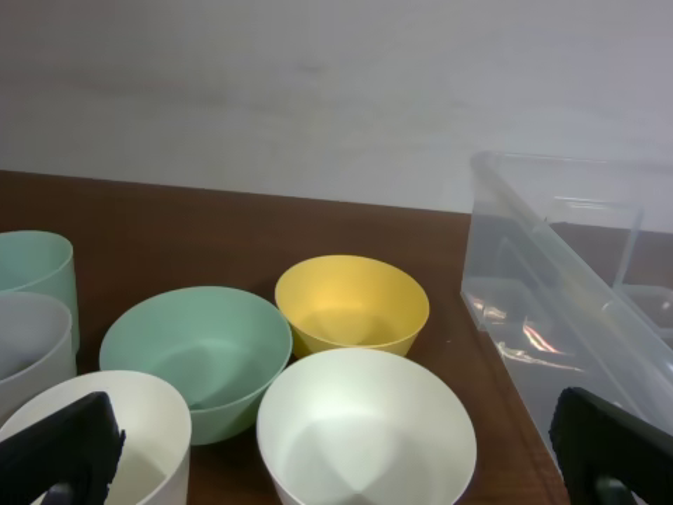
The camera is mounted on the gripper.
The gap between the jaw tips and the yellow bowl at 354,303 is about 31.4 cm.
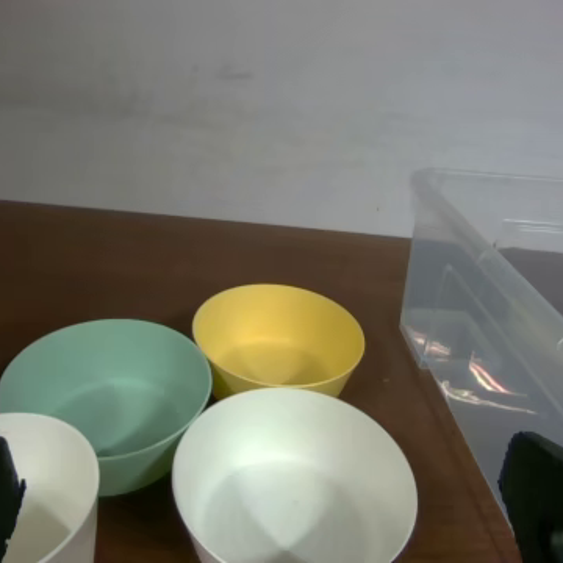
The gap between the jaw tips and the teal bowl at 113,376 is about 27.5 cm.
